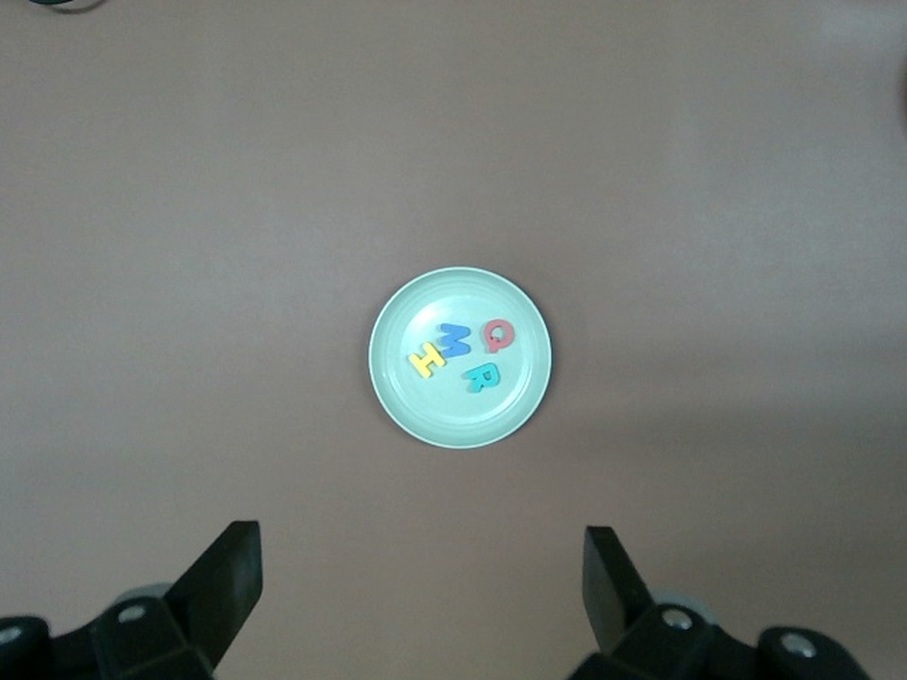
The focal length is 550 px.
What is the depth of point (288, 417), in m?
0.638
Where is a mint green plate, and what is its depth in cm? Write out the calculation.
Pixel: (427, 404)
Opposite edges: (369, 357), (551, 357)
Apparent size = 551 - 369 = 182 px
Real size: about 20.1 cm
Depth = focal length * real size / apparent size = 550 * 20.1 / 182 = 60.7 cm
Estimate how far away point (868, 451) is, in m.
0.619
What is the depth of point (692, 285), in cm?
61.2
